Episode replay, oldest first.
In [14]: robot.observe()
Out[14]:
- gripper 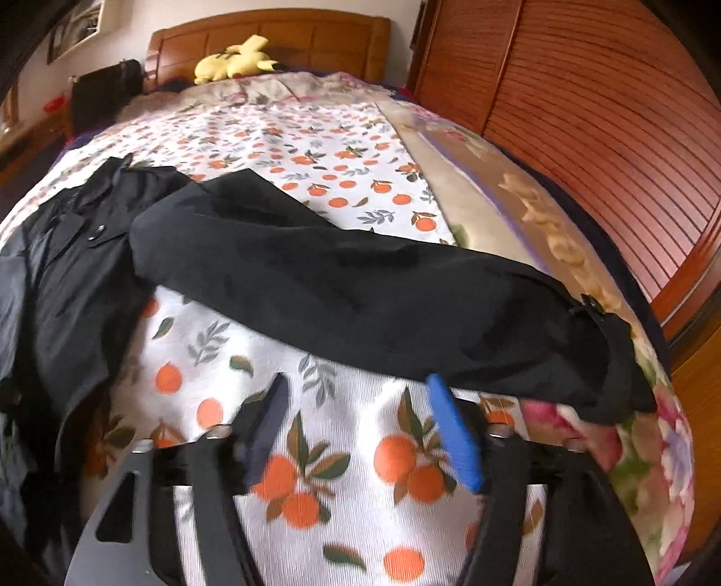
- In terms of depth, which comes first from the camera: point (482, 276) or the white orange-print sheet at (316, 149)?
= point (482, 276)
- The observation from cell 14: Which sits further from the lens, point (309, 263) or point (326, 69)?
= point (326, 69)
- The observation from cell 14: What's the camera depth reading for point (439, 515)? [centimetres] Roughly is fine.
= 10
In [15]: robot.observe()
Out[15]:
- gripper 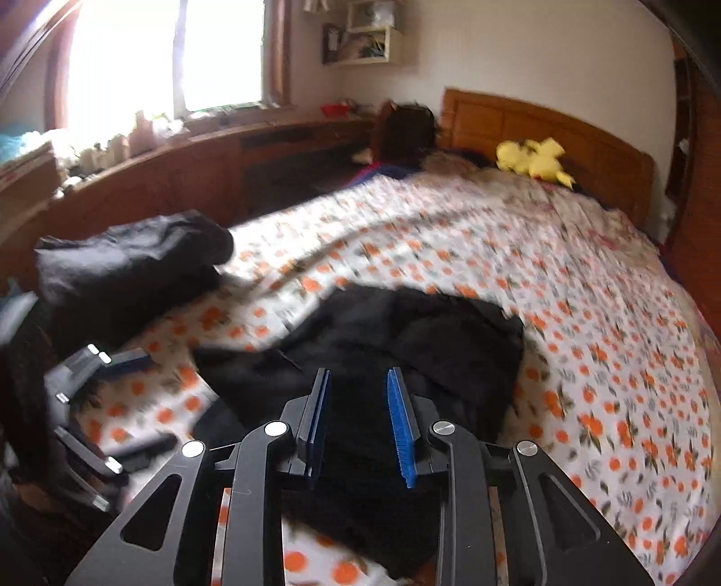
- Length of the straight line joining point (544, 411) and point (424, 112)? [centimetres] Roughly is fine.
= 154
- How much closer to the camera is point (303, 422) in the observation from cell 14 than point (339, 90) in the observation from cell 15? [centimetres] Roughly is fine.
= 160
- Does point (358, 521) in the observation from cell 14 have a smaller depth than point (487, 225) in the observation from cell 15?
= yes
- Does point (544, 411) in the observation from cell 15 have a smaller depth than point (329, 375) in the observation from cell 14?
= no
